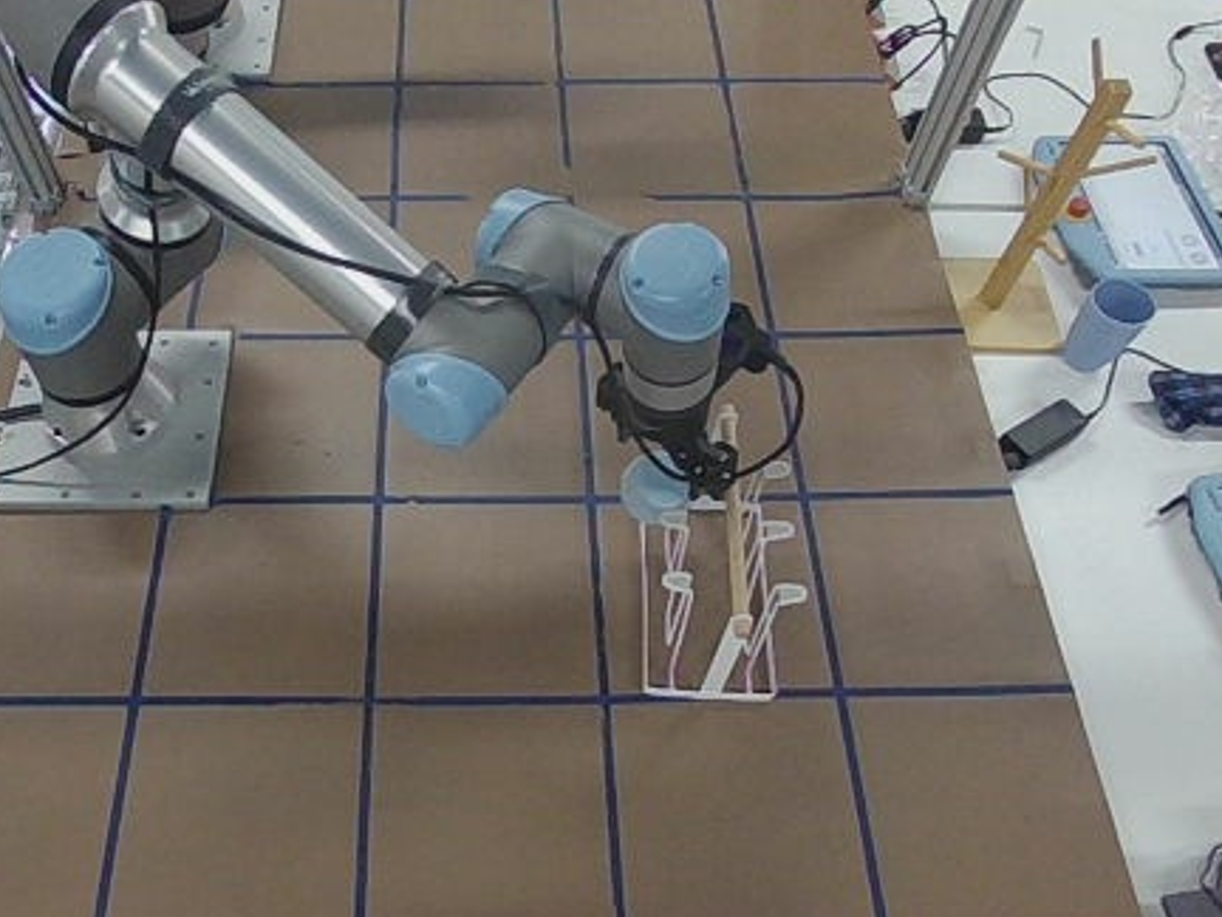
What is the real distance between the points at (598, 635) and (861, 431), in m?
0.415
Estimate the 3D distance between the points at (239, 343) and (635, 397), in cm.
62.3
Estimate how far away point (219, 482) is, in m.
1.190
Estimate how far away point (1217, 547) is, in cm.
118.7
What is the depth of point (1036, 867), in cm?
97.4
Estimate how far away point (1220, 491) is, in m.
1.221
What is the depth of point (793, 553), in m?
1.144
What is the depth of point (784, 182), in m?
1.431
